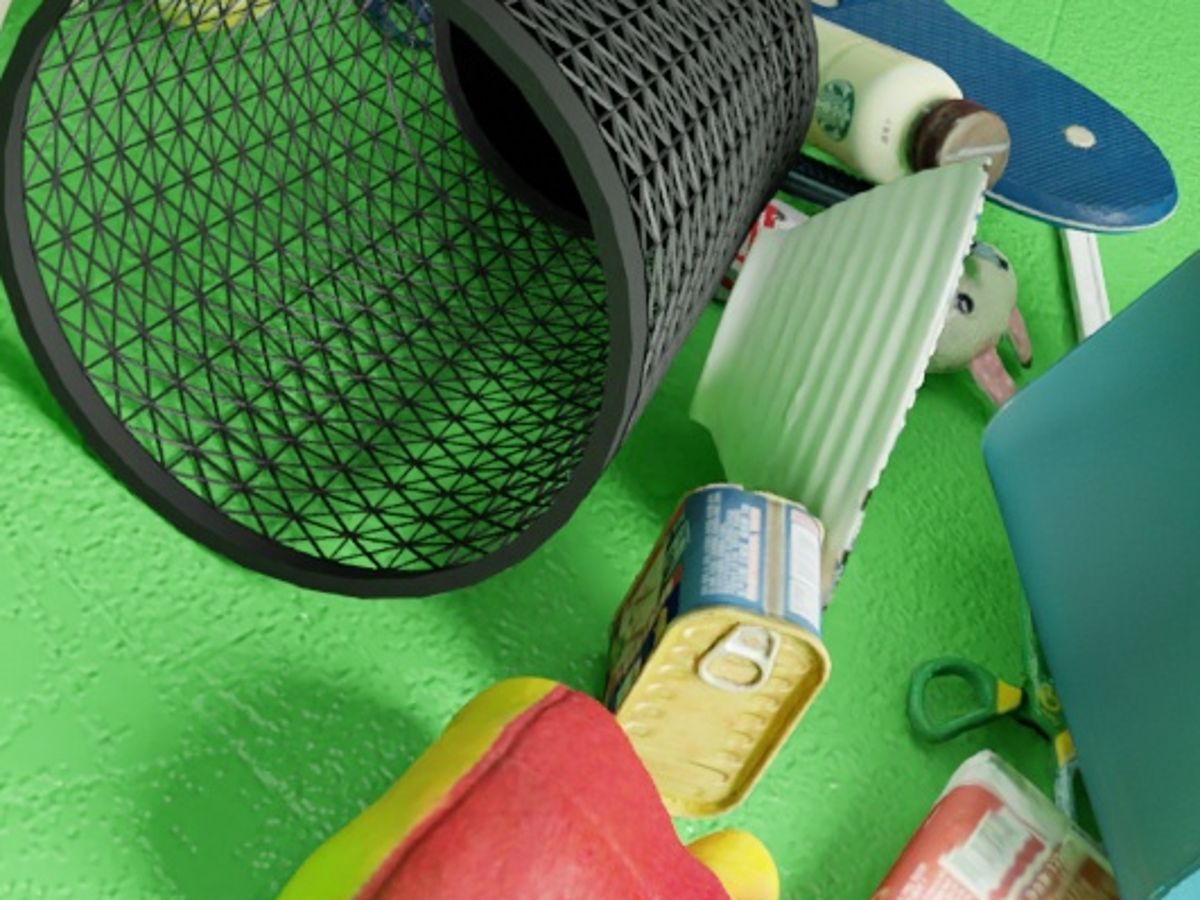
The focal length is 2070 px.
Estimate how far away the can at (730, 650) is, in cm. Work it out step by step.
Endpoints: (814, 517), (660, 794)
Actual size ~ 10.2 cm
Size in pixels = sqrt((814 - 660)**2 + (794 - 517)**2) = 317 px
Depth = focal length * actual size / size in pixels = 2070 * 10.2 / 317 = 66.6 cm
